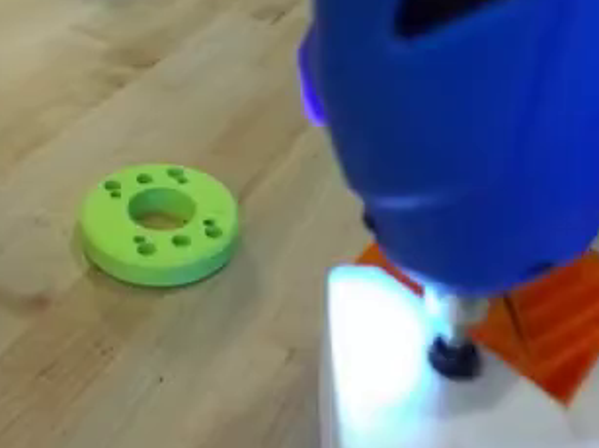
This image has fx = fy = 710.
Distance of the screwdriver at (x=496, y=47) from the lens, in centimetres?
9.6 cm
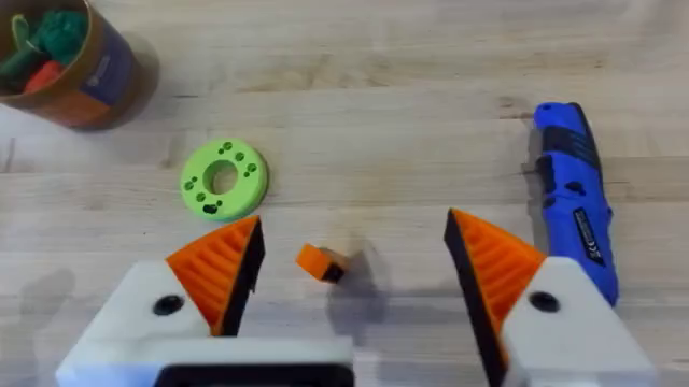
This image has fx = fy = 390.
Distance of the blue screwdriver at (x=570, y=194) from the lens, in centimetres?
34.7 cm
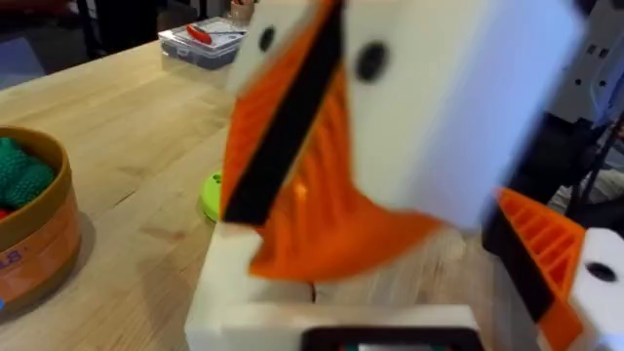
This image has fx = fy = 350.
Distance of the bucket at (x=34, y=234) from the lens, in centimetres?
24.6 cm
